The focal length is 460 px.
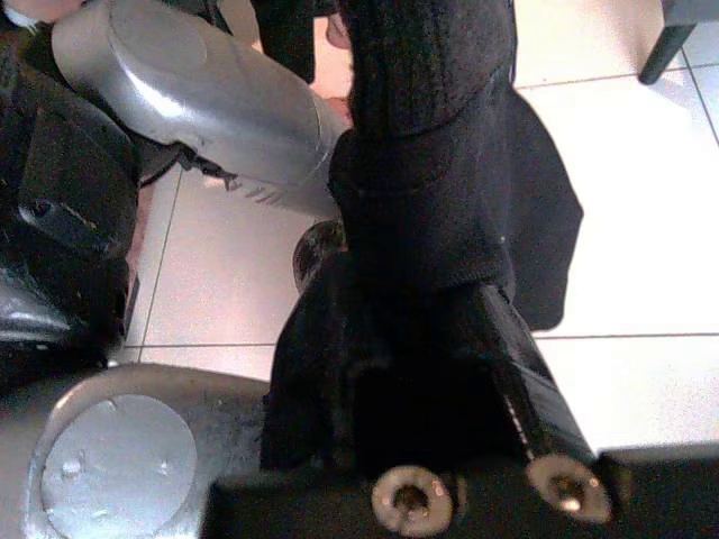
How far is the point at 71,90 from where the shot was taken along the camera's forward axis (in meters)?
0.231

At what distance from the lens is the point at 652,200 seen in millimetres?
794

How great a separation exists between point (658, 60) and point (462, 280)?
3.506 ft

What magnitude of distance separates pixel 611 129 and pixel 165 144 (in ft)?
2.891

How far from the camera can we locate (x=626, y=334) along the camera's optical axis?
717mm

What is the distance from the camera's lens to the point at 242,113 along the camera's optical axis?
0.857 feet

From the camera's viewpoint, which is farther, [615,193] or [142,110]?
[615,193]

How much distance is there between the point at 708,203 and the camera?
0.766m

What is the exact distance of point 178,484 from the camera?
0.153 metres

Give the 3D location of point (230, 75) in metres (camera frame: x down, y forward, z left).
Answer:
(-0.106, 0.252, 0.073)

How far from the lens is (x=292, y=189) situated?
12.64 inches

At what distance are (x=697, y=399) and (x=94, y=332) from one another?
787 mm

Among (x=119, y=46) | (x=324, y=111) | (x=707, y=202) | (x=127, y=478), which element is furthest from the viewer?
(x=707, y=202)

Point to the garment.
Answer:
(428, 225)

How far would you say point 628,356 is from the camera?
704 mm

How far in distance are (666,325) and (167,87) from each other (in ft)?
2.568

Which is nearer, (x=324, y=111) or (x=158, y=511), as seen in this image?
(x=158, y=511)

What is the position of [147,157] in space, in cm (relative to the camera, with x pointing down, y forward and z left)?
(-6.3, 26.5, 12.6)
